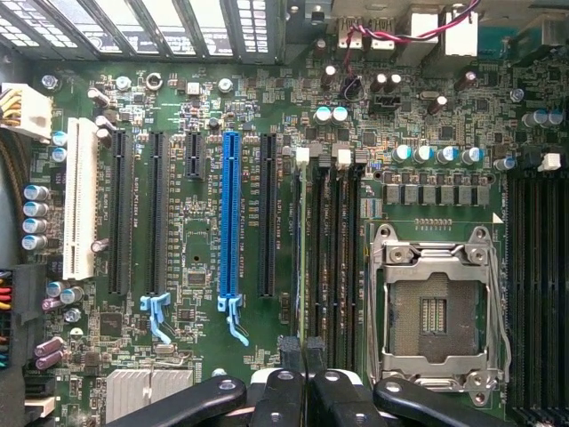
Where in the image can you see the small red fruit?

I can't find the small red fruit in this picture.

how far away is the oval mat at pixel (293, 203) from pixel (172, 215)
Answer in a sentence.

I can't spot any oval mat.

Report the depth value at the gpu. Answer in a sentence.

I can't tell, because I don't see any gpu.

